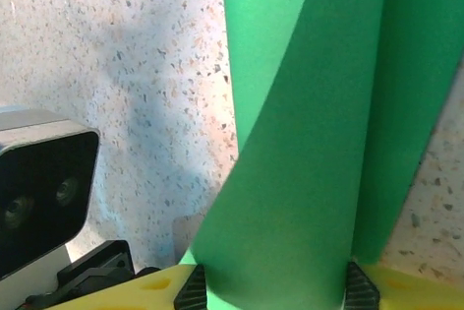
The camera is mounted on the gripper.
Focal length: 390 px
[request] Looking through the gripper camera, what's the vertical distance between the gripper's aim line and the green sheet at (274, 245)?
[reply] Looks like 14mm up.
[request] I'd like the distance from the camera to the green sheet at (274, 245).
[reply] It's roughly 85mm from the lens.
